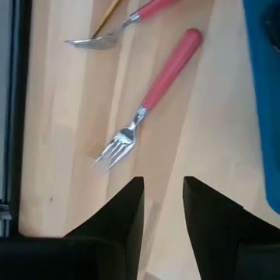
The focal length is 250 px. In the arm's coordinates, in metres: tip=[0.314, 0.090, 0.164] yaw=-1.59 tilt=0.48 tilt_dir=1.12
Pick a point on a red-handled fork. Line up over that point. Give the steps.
Red-handled fork: at (156, 86)
Where the gripper would land: (220, 137)
Error right in the picture ~ -0.068 m
Error up in the picture ~ 0.055 m
Picture right, in the arm's axes = (cos(yaw), sin(yaw)) = (cos(-1.59), sin(-1.59)) = (-0.019, -1.000)
Picture up, in the arm's axes = (-sin(yaw), cos(yaw)) = (1.000, -0.019)
Move = error right * picture right + error up * picture up = -0.068 * (-0.019, -1.000) + 0.055 * (1.000, -0.019) = (0.056, 0.067) m
New position = tip + move = (0.314, 0.090) + (0.056, 0.067) = (0.370, 0.157) m
Distance to move = sqrt(0.056**2 + 0.067**2) = 0.087 m
Lined up before moving (within 0.02 m)? 0.087 >= 0.02, so no
